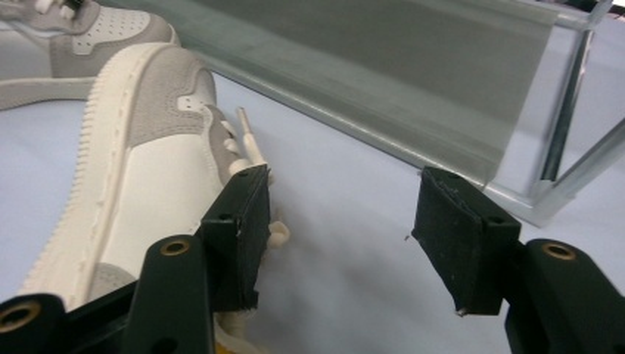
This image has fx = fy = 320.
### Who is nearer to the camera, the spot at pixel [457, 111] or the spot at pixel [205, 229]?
The spot at pixel [205, 229].

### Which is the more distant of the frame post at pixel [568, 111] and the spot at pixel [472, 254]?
The frame post at pixel [568, 111].

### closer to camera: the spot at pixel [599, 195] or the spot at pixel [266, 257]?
The spot at pixel [266, 257].

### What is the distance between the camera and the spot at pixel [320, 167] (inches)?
7.8 inches.

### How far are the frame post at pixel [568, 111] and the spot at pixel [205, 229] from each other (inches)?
10.5 inches.

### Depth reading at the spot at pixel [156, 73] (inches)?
5.5 inches.

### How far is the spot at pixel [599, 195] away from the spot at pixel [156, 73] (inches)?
9.9 inches.

